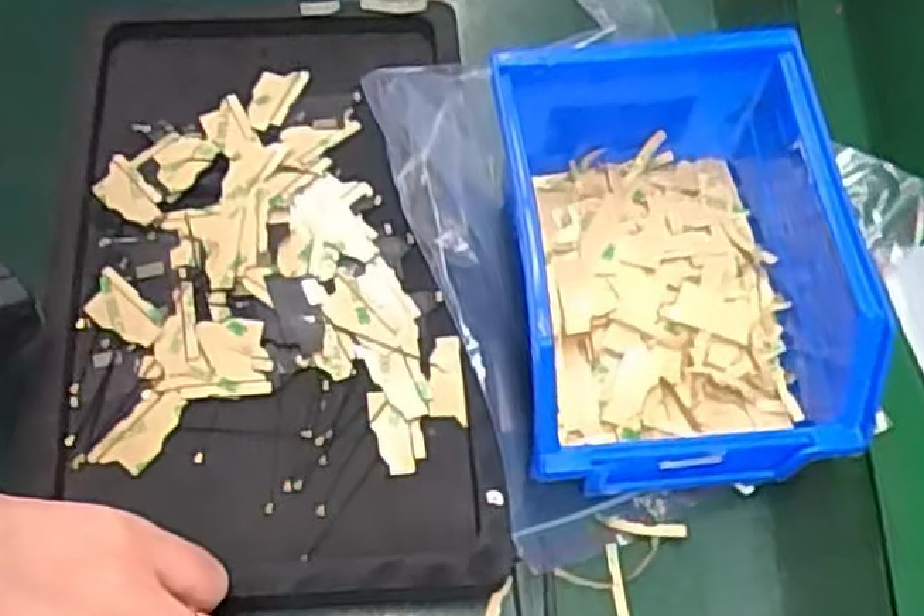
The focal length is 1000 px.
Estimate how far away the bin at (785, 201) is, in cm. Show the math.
Opposite edges: (691, 36), (691, 489)
Real size ≈ 15.6 cm
Size in pixels = 489 - 36 = 453 px
Distance from the camera = focal length · real size / size in pixels = 1000 · 15.6 / 453 = 34.4 cm
